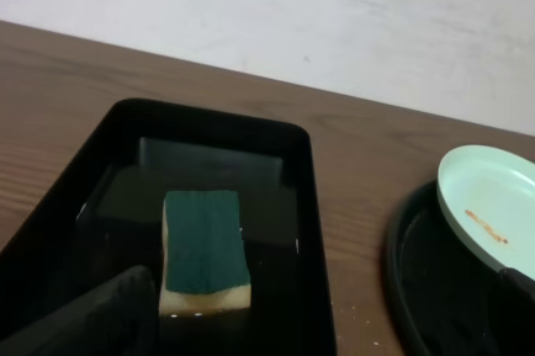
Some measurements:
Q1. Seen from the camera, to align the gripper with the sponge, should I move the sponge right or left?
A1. right

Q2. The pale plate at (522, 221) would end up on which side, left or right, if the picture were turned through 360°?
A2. right

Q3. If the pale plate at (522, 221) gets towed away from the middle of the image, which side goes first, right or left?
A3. right

